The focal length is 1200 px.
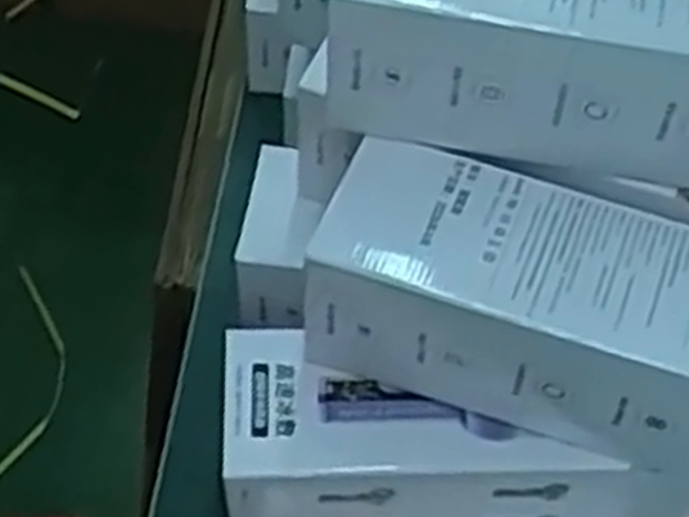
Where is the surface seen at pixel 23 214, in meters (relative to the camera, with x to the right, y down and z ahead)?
(-0.438, -0.059, 1.653)

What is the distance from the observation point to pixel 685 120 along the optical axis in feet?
1.449

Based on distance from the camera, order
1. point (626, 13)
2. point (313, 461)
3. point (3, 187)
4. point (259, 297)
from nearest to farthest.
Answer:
point (626, 13) < point (313, 461) < point (259, 297) < point (3, 187)

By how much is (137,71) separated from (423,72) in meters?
1.223

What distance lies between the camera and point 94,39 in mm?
1650

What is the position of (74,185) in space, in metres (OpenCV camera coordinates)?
(-0.365, -0.097, 1.635)

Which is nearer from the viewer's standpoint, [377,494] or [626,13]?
[626,13]

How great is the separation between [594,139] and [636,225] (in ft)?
0.120

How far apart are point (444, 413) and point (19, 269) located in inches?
49.06

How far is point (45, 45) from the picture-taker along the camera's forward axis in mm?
1681

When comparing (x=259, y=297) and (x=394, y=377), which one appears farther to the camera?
(x=259, y=297)

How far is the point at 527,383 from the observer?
1.487ft

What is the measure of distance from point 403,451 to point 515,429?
4.6cm

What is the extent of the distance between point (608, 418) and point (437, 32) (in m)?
0.158

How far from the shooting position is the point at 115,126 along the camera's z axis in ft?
5.320

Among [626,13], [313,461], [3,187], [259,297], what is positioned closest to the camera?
[626,13]

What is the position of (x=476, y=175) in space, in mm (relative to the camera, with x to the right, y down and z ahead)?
(52, -33, 474)

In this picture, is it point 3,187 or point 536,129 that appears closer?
point 536,129

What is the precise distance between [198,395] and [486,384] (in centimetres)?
28.6

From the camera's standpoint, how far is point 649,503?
0.493 m

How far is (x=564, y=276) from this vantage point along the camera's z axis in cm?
44.7

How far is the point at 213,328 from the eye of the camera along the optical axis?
71.3 cm

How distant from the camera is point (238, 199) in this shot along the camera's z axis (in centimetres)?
74.2
